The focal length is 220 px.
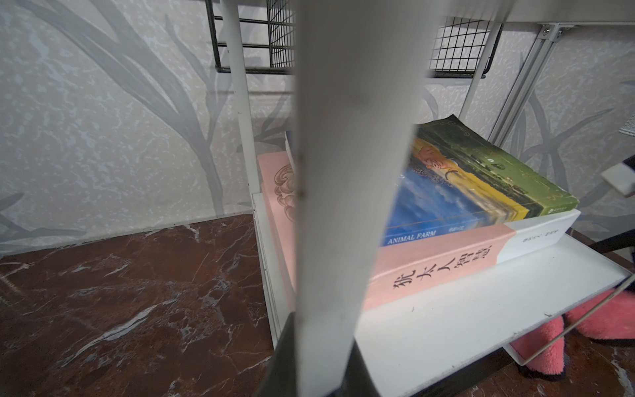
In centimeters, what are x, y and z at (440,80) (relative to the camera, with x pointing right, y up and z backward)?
(29.8, 26.4, -53.5)

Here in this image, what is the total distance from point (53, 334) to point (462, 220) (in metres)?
0.486

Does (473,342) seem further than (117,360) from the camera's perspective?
No

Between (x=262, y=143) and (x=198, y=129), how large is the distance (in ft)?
0.386

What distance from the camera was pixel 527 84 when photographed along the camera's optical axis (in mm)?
591

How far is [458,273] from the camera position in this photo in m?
0.169

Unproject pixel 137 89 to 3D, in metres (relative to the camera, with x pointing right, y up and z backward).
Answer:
(-0.283, 0.159, -0.351)

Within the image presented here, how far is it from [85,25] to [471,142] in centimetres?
50.5

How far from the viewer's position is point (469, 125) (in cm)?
64.7

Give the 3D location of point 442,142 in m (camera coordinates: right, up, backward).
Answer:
(0.133, 0.054, -0.234)

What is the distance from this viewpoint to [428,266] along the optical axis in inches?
5.88

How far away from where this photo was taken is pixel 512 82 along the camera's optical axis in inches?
23.99

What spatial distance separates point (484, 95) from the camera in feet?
1.984

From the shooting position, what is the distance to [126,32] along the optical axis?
31.5 centimetres

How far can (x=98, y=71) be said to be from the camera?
32.3 cm

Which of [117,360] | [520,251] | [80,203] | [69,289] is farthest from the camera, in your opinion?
[80,203]

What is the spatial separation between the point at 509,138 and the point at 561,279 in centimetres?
65.9

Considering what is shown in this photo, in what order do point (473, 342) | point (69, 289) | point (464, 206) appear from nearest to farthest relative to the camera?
point (473, 342) < point (464, 206) < point (69, 289)

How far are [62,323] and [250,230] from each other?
0.277m

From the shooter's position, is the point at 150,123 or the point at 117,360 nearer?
the point at 117,360

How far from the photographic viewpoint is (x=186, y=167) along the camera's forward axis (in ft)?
1.430

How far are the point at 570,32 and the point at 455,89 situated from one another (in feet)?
0.850

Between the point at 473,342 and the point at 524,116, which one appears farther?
the point at 524,116
